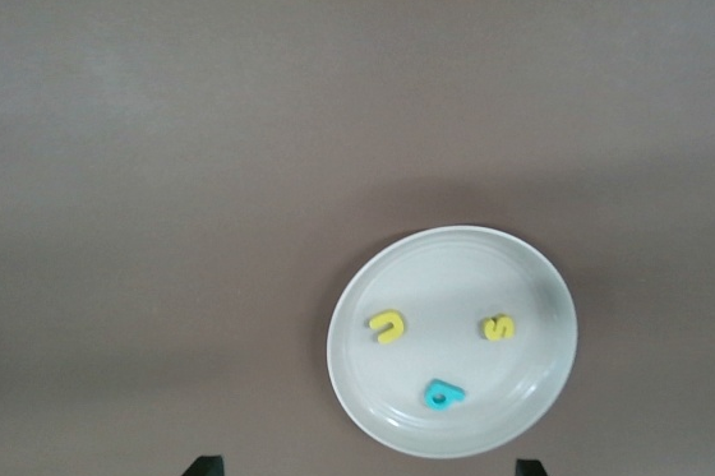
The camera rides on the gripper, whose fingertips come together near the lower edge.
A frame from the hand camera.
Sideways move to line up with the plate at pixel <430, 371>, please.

3.3 centimetres to the right, approximately.

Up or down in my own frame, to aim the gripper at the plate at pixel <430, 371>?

The gripper should go down.

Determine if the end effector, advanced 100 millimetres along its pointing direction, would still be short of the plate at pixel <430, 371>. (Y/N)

Y

